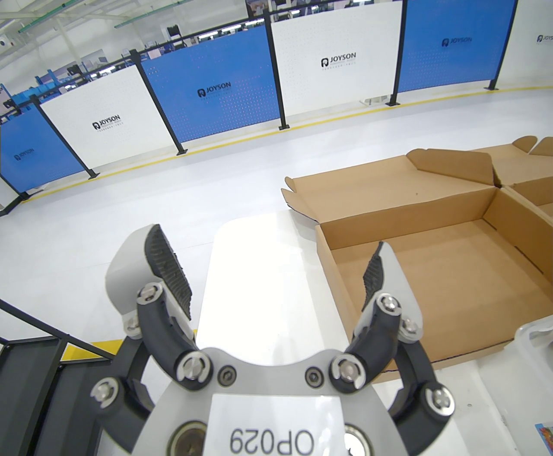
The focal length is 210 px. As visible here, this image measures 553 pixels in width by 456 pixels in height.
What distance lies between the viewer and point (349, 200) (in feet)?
1.335

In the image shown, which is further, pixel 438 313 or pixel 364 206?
pixel 364 206

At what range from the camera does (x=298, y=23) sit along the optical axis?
2123 mm

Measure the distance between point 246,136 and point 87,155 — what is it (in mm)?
2345

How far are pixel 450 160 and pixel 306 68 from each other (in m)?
2.732

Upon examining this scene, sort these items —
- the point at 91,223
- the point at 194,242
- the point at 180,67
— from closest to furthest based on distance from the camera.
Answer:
the point at 194,242 < the point at 91,223 < the point at 180,67

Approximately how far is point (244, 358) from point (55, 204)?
360.1cm

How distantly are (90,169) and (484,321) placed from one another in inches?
163.30

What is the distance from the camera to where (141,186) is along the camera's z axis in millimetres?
2400

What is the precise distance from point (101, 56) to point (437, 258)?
4.574m

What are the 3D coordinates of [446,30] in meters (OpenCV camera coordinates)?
(2.193, -2.460, 2.195)

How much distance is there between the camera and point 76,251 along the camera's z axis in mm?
1749

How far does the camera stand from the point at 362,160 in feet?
6.242

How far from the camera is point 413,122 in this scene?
7.285 ft

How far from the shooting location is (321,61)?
7.839 feet

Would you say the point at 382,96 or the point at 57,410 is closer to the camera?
the point at 57,410

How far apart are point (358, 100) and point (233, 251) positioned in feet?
10.615

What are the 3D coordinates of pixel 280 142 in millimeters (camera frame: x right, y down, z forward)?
(158, -1088, 2526)

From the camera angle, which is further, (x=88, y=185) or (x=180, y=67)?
(x=88, y=185)

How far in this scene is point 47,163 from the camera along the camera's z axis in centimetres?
282.8

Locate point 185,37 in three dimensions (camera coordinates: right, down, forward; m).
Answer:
(-0.990, -2.323, 2.335)

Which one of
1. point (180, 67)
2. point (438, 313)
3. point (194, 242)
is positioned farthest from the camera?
point (180, 67)

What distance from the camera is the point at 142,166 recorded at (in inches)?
110.78
